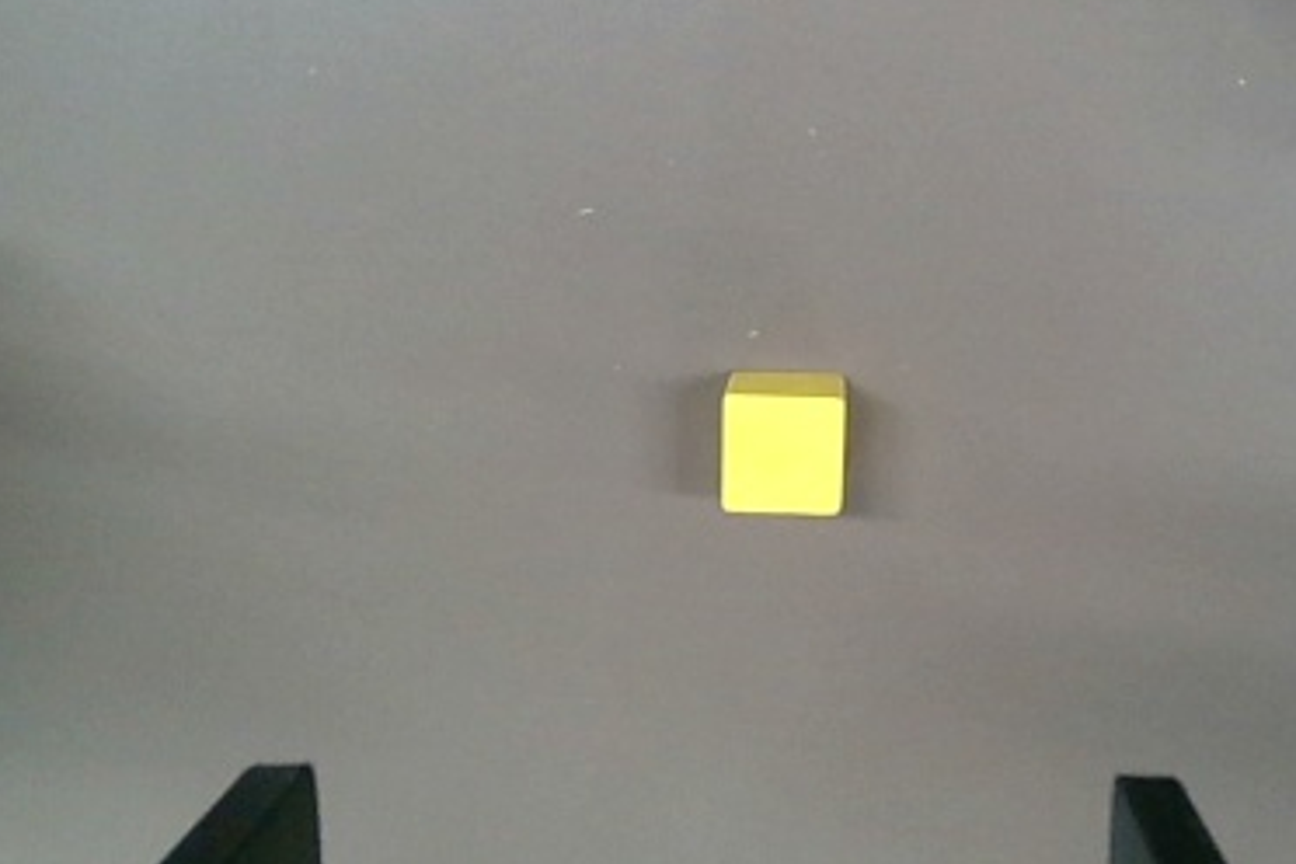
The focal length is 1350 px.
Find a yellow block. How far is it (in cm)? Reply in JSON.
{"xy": [782, 416], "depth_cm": 55.1}
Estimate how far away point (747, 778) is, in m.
0.633
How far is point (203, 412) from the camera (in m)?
0.608
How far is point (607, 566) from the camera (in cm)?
61.7
